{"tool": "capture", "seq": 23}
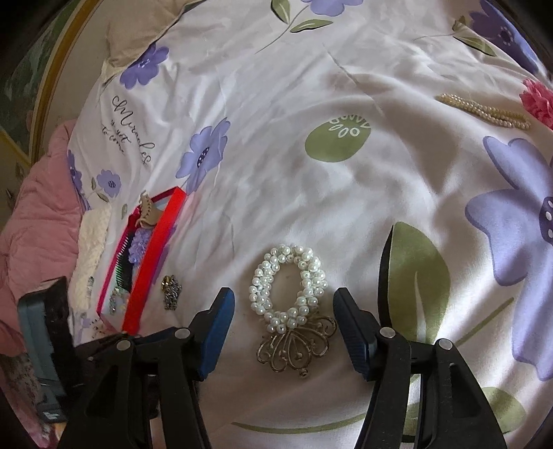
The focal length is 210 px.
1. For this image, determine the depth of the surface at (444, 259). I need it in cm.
9.0
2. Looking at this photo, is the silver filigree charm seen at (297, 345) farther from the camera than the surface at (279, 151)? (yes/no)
No
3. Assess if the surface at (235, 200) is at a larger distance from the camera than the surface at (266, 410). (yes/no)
Yes
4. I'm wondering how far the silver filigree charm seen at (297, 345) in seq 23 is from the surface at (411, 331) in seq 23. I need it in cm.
6.3
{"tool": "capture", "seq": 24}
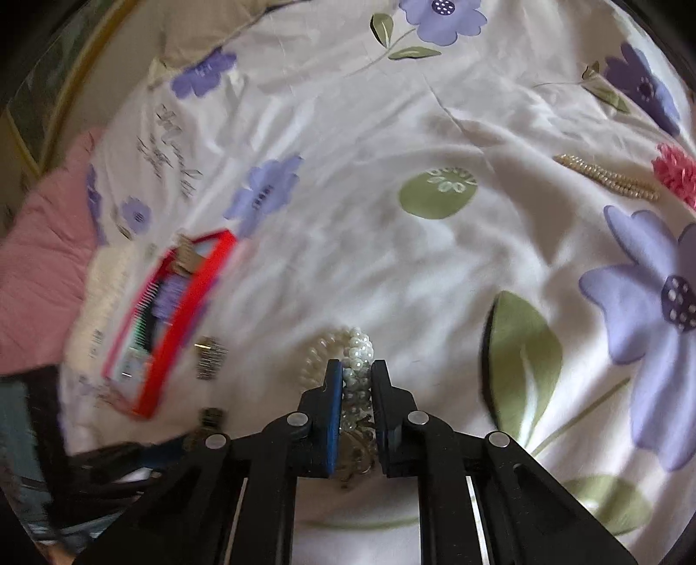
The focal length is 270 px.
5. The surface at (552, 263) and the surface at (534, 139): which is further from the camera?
surface at (534, 139)
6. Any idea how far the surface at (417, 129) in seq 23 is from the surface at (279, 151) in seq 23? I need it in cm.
15.3
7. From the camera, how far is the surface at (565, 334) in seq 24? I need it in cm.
9.9
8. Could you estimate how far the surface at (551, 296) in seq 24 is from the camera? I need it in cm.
12.1
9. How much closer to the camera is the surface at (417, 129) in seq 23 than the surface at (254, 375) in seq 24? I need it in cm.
5.3
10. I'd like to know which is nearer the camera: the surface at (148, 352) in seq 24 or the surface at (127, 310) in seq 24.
surface at (148, 352) in seq 24
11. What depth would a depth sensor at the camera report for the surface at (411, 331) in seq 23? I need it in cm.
7.8
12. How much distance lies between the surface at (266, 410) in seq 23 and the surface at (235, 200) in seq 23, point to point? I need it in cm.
21.2
